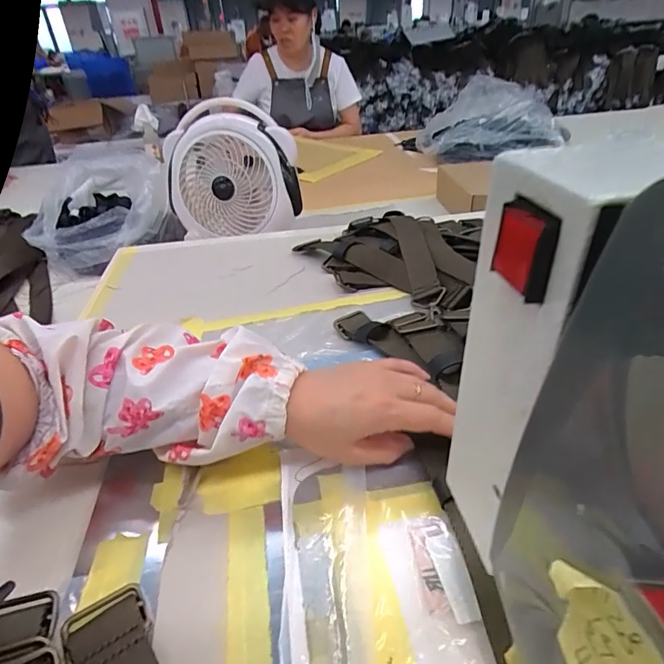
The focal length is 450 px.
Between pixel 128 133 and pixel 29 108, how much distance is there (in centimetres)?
75.2

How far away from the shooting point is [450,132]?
116.5 centimetres

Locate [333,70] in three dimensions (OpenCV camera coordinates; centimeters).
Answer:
(0.5, -86.3, 147.4)

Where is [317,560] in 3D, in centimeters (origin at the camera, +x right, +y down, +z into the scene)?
(-0.9, 13.9, 27.1)

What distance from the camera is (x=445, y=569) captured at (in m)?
0.261

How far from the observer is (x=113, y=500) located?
0.350 meters

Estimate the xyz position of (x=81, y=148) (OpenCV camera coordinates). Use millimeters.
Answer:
(-1329, -973, 2364)

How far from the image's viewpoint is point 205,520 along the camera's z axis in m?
0.299

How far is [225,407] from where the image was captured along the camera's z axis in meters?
0.296

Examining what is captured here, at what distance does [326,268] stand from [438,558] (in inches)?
16.13

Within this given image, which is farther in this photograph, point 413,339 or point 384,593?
point 413,339

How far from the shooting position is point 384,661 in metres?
0.227

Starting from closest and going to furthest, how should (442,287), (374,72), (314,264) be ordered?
(442,287), (314,264), (374,72)

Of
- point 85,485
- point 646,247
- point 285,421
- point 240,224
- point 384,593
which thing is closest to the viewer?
point 646,247

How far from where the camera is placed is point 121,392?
0.303 m

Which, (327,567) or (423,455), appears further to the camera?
(423,455)

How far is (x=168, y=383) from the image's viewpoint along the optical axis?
299 mm

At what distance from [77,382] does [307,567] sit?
195 millimetres

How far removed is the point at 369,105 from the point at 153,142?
1242 millimetres

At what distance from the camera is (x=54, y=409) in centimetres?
29.8

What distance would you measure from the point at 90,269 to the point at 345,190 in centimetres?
68.0

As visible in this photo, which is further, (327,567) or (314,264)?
(314,264)

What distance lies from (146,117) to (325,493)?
1.486m
